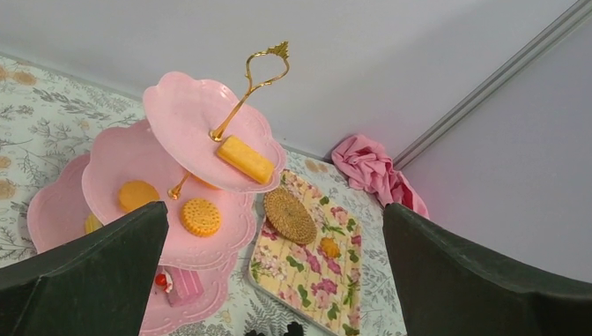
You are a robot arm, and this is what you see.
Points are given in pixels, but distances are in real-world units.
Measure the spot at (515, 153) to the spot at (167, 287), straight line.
~78.0 cm
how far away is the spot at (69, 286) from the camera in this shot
~7.9 cm
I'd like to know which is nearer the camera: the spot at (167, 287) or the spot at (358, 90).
the spot at (167, 287)
